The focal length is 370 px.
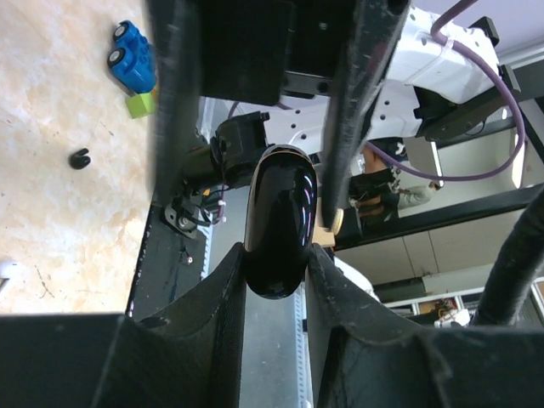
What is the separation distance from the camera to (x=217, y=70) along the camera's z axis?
0.17 m

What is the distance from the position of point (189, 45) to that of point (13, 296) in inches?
10.46

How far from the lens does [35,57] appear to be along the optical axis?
36.5 cm

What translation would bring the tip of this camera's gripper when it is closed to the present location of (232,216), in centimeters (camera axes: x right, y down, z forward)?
(-7.4, 0.3, 51.9)

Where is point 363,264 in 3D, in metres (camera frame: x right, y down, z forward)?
(1.085, 0.723, 4.353)

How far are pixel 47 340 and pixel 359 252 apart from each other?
448.0 cm

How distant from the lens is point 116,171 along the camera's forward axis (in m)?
0.43

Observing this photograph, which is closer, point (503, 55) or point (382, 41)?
point (382, 41)

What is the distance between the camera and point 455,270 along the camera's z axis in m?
4.13

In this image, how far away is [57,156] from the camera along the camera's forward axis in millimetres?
360

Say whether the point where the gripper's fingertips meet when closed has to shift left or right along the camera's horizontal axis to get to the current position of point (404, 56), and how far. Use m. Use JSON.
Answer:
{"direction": "right", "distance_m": 0.113}

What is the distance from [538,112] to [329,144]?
16.639 feet

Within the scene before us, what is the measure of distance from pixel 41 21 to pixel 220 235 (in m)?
0.37

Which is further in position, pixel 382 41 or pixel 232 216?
pixel 232 216

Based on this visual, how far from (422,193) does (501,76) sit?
411.2 cm

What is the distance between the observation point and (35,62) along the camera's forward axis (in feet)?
1.19

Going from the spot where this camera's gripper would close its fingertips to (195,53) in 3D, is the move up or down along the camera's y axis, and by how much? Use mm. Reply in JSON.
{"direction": "up", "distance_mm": 78}

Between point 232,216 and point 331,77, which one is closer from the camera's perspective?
point 331,77

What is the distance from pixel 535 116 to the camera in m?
4.09

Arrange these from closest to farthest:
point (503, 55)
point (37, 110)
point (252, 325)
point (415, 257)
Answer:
point (37, 110) → point (252, 325) → point (503, 55) → point (415, 257)

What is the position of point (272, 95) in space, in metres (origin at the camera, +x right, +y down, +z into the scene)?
(0.000, -0.053, 0.179)

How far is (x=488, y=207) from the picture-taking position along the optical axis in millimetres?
3997

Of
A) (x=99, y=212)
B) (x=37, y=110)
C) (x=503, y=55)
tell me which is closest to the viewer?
(x=37, y=110)

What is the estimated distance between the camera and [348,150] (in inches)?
5.01

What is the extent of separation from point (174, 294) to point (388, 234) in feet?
13.23

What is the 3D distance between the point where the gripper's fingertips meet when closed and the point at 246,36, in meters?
0.10

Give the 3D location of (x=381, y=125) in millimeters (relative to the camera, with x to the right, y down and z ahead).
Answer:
(137, -98, 457)
